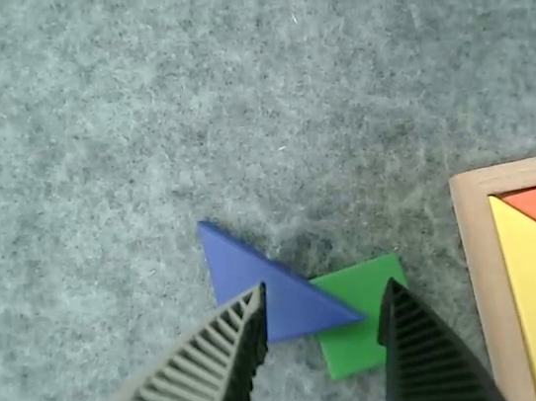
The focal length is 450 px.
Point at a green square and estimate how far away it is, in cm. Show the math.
Location: (351, 350)
Edges: (348, 267), (380, 364)
Span in the image = sqrt((380 - 348)^2 + (364 - 267)^2) = 102 px
Real span ≈ 3.5 cm
Depth = focal length * real span / span in the image = 450 * 3.5 / 102 = 15.4 cm
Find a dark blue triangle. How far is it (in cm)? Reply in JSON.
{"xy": [301, 310], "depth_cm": 14.7}
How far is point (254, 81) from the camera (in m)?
0.175
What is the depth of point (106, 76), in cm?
17.6
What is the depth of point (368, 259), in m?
0.168
